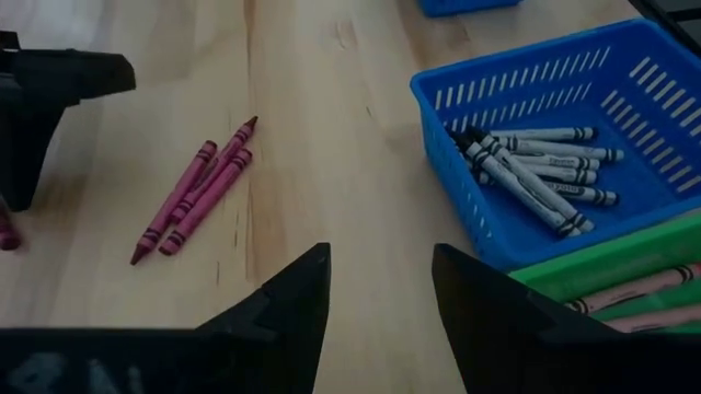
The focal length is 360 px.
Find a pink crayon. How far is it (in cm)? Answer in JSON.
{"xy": [239, 162], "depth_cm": 23.1}
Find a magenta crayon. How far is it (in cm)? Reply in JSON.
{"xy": [151, 235], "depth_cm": 20.9}
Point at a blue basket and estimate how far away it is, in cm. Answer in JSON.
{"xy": [609, 78], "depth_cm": 22.7}
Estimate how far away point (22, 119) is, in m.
0.194
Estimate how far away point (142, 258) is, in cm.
20.6
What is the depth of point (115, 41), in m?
0.310
